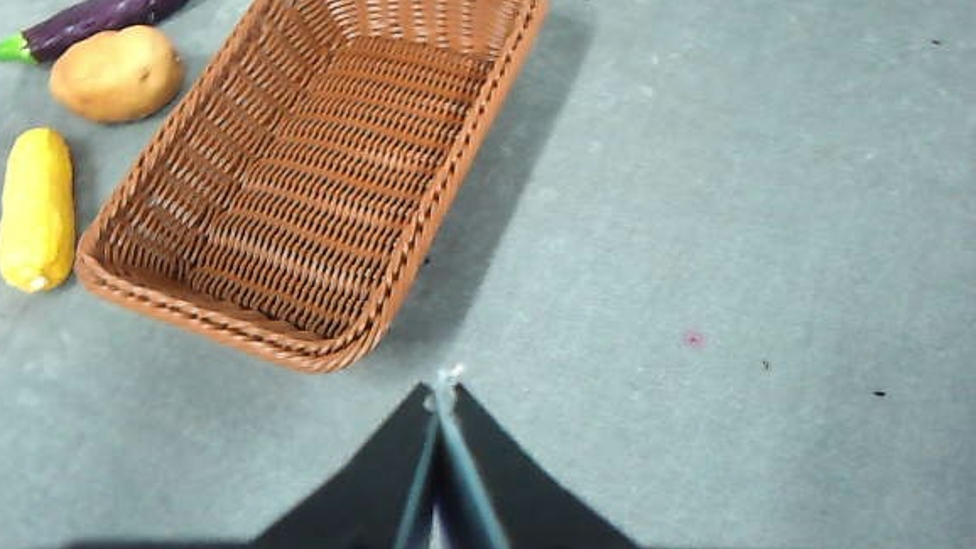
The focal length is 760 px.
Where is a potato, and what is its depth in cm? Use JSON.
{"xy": [119, 75], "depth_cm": 53.0}
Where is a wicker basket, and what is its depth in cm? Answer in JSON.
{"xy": [272, 223], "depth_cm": 48.1}
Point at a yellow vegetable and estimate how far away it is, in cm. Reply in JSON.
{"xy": [36, 235], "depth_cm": 47.7}
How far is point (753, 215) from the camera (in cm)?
43.4
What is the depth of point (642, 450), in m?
0.38
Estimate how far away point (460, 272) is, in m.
0.45
